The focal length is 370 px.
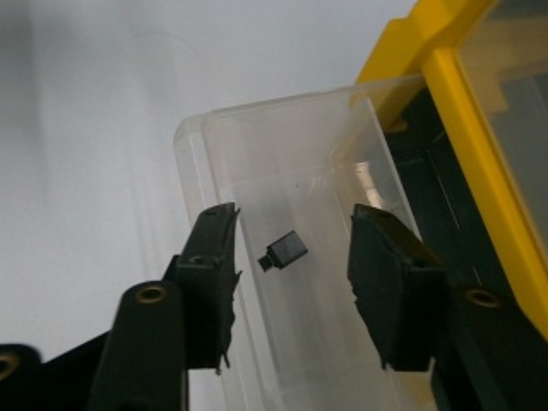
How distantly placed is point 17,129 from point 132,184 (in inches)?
3.37

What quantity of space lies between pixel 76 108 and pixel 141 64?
0.055 meters

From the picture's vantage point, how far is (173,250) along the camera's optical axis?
0.737 feet

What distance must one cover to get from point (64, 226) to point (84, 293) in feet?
0.142

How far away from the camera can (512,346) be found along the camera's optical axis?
2.27 inches

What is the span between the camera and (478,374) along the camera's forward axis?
0.055m

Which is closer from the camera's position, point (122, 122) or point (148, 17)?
point (122, 122)

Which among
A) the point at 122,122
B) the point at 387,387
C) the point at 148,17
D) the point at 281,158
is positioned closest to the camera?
the point at 281,158

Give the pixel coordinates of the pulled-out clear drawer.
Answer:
(297, 257)

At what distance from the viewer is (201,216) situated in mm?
97

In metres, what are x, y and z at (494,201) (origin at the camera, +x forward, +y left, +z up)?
(0.127, -0.073, 0.001)

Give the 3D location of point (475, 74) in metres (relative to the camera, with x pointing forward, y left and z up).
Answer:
(0.132, -0.070, 0.045)

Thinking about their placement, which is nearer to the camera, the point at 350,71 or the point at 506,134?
the point at 506,134

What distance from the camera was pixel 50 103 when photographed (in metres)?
0.243

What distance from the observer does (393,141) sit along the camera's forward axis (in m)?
0.219

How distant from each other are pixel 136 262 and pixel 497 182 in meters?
0.187

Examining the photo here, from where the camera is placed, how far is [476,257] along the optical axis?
0.204m

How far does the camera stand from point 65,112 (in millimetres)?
243
